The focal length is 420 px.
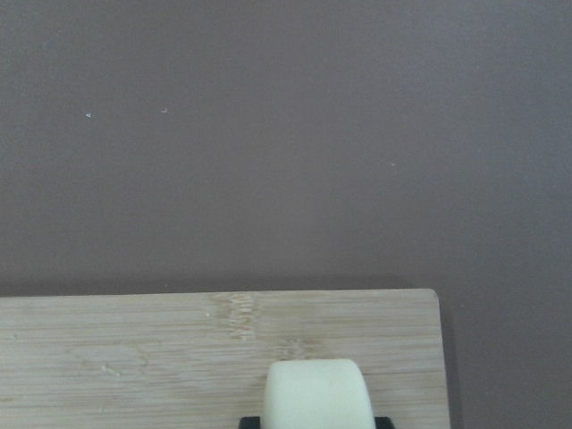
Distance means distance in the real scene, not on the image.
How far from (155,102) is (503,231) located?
7.22 inches

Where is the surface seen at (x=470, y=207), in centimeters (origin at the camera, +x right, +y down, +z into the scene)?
(9.1, -0.5, 20.6)

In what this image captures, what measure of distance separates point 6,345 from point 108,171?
0.085 m

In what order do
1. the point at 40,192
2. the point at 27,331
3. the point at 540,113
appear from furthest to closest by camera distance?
the point at 540,113 → the point at 40,192 → the point at 27,331

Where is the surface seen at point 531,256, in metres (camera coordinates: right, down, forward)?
(0.120, 0.020, 0.204)

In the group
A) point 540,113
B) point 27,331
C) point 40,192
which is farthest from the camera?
point 540,113

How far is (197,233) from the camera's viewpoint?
0.196 metres

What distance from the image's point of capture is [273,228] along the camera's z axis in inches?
7.80

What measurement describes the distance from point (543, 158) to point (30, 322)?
0.250m

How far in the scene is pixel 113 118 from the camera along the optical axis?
203 mm

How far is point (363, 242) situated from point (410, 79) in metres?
0.090

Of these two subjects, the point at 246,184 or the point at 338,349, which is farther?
the point at 246,184

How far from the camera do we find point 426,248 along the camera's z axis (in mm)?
201

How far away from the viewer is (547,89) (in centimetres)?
22.0

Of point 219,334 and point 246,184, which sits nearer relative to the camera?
point 219,334

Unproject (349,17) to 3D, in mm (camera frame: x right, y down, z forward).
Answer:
(33, -106, 221)

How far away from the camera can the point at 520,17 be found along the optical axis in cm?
22.8

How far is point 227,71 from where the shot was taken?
21.1cm

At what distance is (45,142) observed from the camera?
0.199 meters

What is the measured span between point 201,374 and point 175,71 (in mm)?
144

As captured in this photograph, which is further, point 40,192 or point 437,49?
point 437,49

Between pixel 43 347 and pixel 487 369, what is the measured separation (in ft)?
0.632

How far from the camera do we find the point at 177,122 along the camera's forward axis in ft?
0.672
